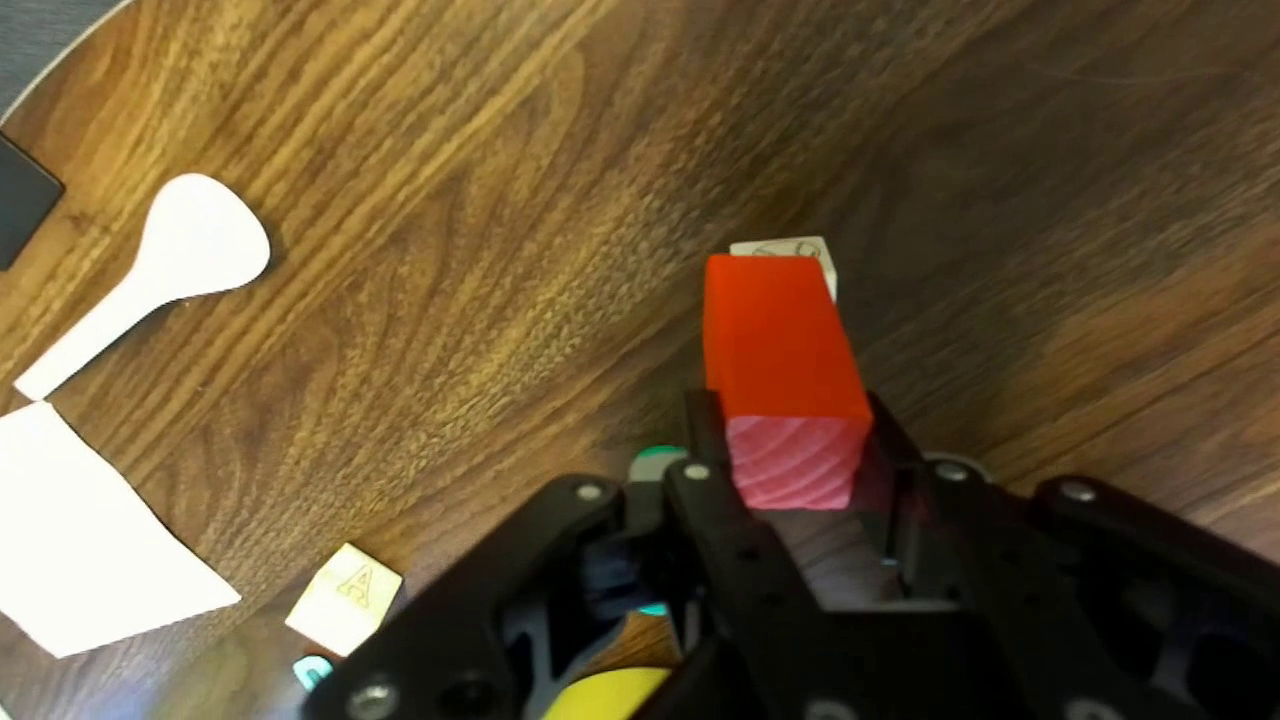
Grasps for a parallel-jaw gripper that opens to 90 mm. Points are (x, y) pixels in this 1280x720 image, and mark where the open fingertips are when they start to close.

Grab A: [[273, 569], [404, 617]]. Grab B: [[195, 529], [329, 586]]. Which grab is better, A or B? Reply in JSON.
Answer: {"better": "A", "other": "finger_hits_object"}

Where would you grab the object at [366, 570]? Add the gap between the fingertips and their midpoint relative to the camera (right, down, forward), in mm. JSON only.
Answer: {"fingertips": [[292, 558], [410, 608]], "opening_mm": 56, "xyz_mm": [-131, 99, 328]}

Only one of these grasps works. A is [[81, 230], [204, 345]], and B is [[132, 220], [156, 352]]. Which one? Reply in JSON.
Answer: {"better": "A", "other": "slips"}

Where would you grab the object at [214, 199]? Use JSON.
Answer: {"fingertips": [[111, 226], [195, 322]]}

